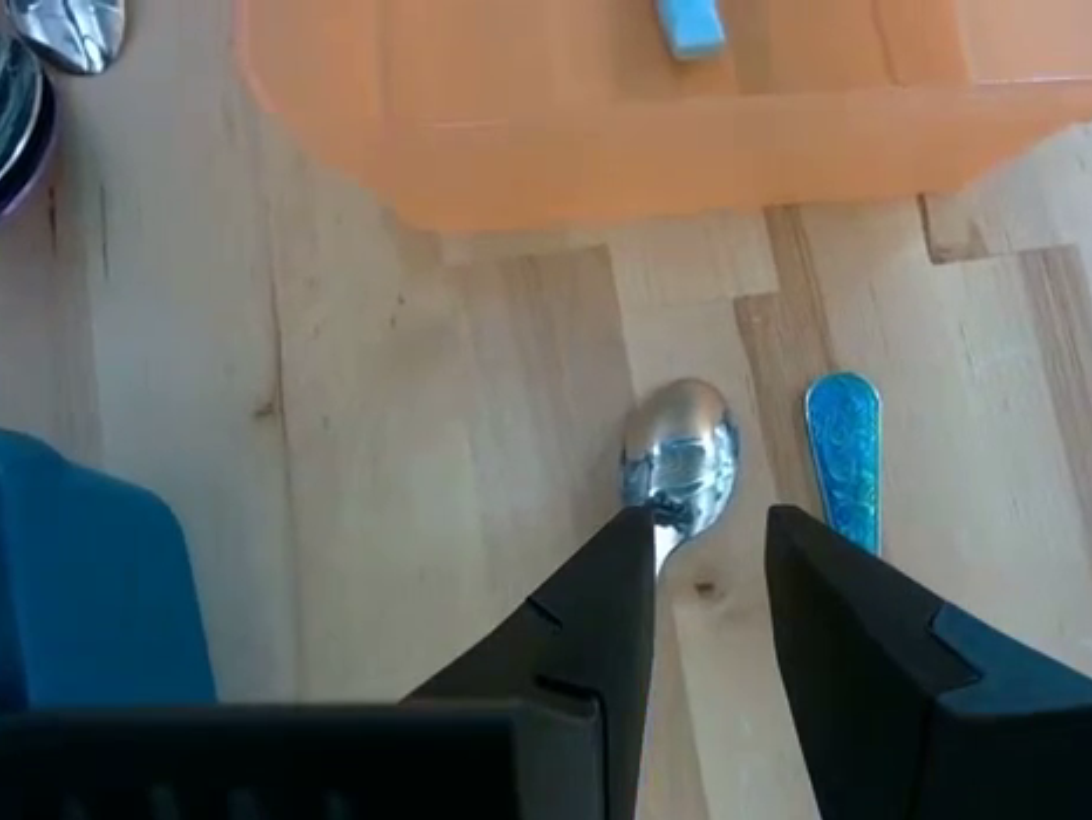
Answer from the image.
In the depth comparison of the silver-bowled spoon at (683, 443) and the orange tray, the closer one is the orange tray.
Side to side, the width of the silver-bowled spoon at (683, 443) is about 3.3 cm.
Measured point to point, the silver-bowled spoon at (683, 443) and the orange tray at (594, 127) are 8.3 cm apart.
